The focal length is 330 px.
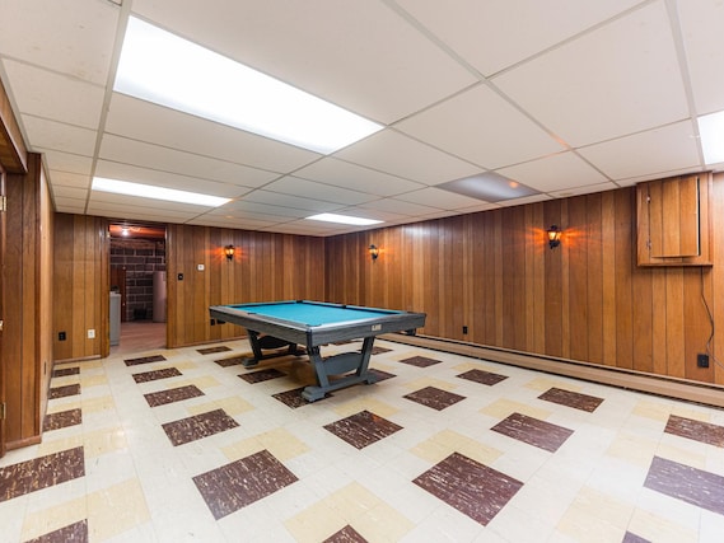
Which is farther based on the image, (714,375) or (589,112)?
(714,375)

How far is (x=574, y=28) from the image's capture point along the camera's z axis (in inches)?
53.4

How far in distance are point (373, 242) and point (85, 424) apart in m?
5.46

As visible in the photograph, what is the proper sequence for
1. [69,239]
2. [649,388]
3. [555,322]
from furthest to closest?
[69,239]
[555,322]
[649,388]

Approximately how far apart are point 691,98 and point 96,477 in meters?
4.46

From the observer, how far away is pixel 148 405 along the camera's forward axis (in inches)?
138

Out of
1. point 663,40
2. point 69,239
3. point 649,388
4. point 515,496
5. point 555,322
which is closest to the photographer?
point 663,40

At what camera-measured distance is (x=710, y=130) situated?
2.26 m

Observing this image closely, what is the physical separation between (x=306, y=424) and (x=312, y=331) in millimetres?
831

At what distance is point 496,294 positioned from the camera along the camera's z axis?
5.16 metres

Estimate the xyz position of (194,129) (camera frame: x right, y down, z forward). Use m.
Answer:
(-1.16, -0.99, 2.35)

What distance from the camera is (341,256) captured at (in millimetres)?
8165

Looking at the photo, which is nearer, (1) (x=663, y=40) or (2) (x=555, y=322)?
(1) (x=663, y=40)

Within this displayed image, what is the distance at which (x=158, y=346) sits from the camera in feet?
20.9

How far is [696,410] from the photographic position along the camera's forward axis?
3084 mm

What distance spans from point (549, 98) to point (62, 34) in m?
2.41

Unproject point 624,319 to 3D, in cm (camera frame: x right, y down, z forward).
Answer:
(323, 60, 389)

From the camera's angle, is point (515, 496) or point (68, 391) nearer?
point (515, 496)

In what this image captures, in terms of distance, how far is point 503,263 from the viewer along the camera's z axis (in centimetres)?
510

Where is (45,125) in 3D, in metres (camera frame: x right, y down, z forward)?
(-2.11, -0.98, 2.30)

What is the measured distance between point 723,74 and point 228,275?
23.5 feet

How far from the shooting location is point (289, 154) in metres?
2.81

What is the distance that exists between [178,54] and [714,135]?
3599 mm
